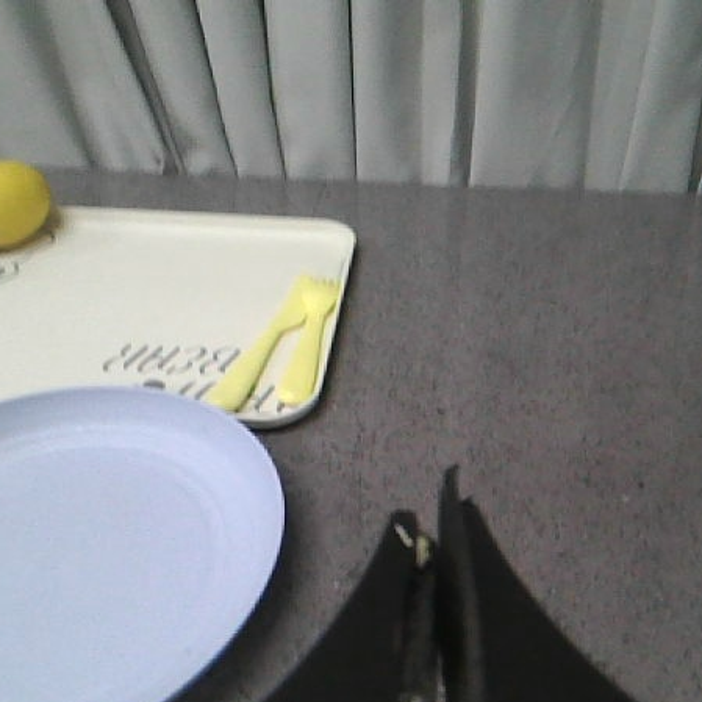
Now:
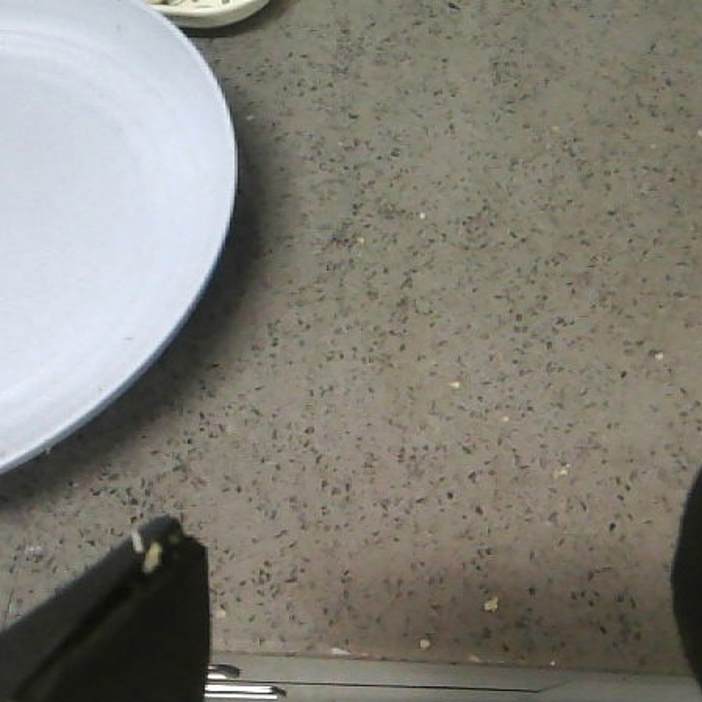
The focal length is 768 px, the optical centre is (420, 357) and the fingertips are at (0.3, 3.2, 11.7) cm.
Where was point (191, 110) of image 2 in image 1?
[251, 483]
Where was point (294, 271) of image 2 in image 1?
[317, 598]
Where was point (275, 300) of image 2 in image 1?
[303, 622]
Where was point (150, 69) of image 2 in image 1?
[224, 455]
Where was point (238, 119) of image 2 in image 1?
[283, 488]
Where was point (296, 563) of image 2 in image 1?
out of view
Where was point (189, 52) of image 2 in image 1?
[253, 443]
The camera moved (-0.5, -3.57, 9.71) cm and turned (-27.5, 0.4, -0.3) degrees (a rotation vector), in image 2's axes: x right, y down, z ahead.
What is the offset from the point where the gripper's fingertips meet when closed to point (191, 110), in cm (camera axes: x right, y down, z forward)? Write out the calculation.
Match in image 1: (251, 483)
Lens distortion: small
With the camera's turn undone = (251, 483) rotated by (27.5, -0.4, 0.3) degrees = (239, 104)
Disparity in x = 239 - 191 = 48 px
Pixels from centre = 239 - 420 = -181 px
Depth = (focal length * move right - pixels from centre * move ahead) / disparity = (768 * (-0.5) - (-181) * 9.71) / 48 = (-384 - (-1757.51)) / 48 = 1373.51 / 48 = 28.6 cm
Right of the camera = (x - centre x) * depth / focal length = (191 - 420) * 28.6 / 768 = -8.5 cm
Down from the camera = (y - centre y) * depth / focal length = (110 - 357) * 28.6 / 768 = -9.2 cm
Offset = (right, down, depth) - fingertips = (-8.5, -9.2, 28.6) - (0.3, 3.2, 11.7) = (-8.8, -12.4, 16.9) cm
Between the fingers? no
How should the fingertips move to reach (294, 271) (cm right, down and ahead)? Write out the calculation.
Match in image 1: (317, 598)
Lens distortion: small
With the camera's turn undone = (317, 598) rotated by (27.5, -0.4, 0.3) degrees = (314, 220)
Disparity in y = 220 - 271 = -51 px
Pixels from centre = 220 - 357 = -137 px
Depth = (focal length * move down - pixels from centre * move ahead) / disparity = (768 * (-3.57) - (-137) * 9.71) / (-51) = (-2741.76 - (-1330.27)) / (-51) = -1411.49 / (-51) = 27.7 cm
Right of the camera = (x - centre x) * depth / focal length = (294 - 420) * 27.7 / 768 = -4.5 cm
Down from the camera = (y - centre y) * depth / focal length = (271 - 357) * 27.7 / 768 = -3.1 cm
Offset = (right, down, depth) - fingertips = (-4.5, -3.1, 27.7) - (0.3, 3.2, 11.7) = (-4.8, -6.3, 16.0) cm
Between the fingers? no
